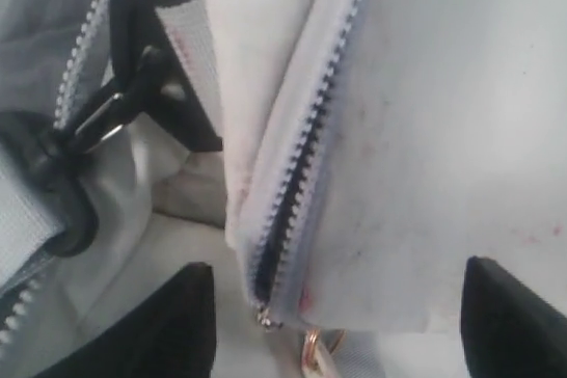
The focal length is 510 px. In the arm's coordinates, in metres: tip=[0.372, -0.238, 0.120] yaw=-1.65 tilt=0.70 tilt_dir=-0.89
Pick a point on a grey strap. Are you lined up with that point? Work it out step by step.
Grey strap: at (28, 222)
Going straight down, the gripper lands at: (219, 261)
Offset right in the image ≈ -0.061 m
Offset up in the image ≈ 0.016 m
Image right, in the arm's axes = (cos(yaw), sin(yaw)) = (cos(-1.65), sin(-1.65)) = (-0.079, -0.997)
Image up, in the arm's axes = (-sin(yaw), cos(yaw)) = (0.997, -0.079)
Move = offset right · image right + offset up · image up = -0.061 · (-0.079, -0.997) + 0.016 · (0.997, -0.079) = (0.021, 0.060) m
Target = tip + move = (0.372, -0.238) + (0.021, 0.060) = (0.393, -0.178) m
Length of the move = √(0.021² + 0.060²) = 0.064 m
Lined up (within 0.02 m)? 0.064 ≥ 0.02, so no
